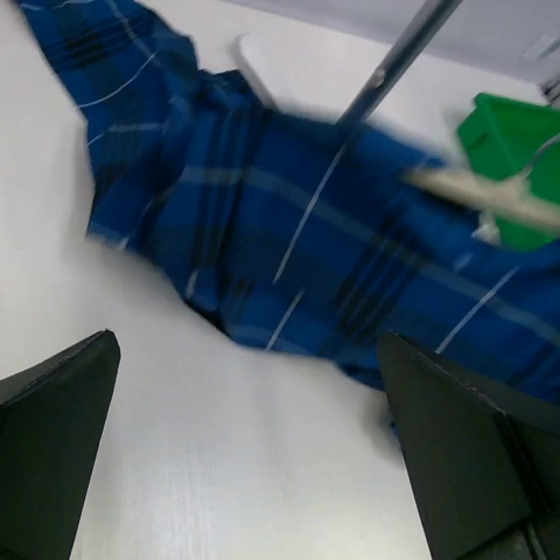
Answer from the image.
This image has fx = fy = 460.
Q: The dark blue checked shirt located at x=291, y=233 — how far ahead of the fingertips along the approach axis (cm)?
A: 15.0 cm
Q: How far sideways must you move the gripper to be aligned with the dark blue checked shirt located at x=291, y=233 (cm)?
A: right by 2.6 cm
